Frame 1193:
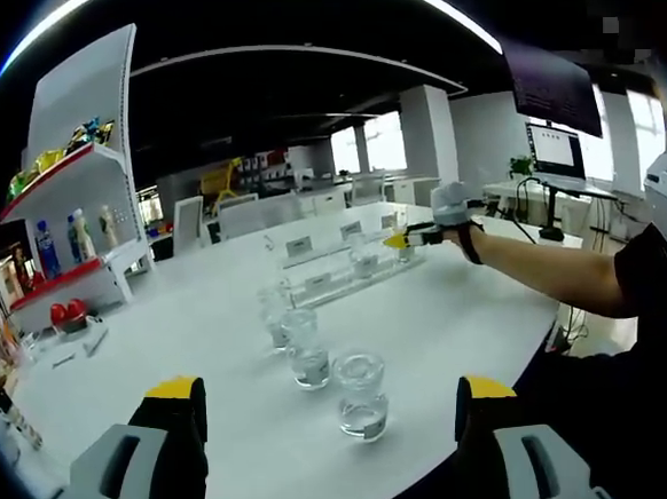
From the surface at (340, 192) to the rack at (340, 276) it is 2.47 m.
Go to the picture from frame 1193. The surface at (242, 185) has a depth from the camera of 5.13 m.
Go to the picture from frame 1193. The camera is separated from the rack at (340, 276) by 0.46 m.
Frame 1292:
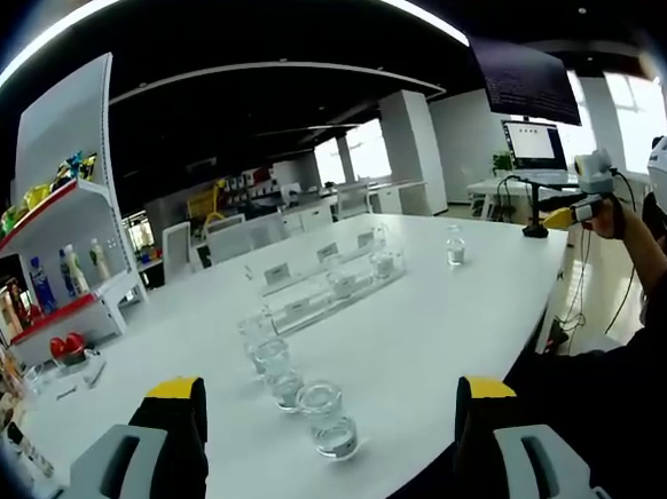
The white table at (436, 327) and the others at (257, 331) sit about 0.27 m from each other.
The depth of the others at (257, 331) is 0.31 m.
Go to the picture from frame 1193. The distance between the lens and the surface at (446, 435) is 0.16 m.
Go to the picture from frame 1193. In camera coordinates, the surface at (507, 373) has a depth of 0.20 m.
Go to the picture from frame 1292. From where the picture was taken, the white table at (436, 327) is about 0.35 m away.
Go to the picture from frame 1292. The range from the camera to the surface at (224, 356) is 0.38 m.
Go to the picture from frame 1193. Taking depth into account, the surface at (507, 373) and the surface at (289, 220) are 1.26 m apart.
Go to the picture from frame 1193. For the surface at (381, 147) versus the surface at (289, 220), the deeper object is the surface at (381, 147).
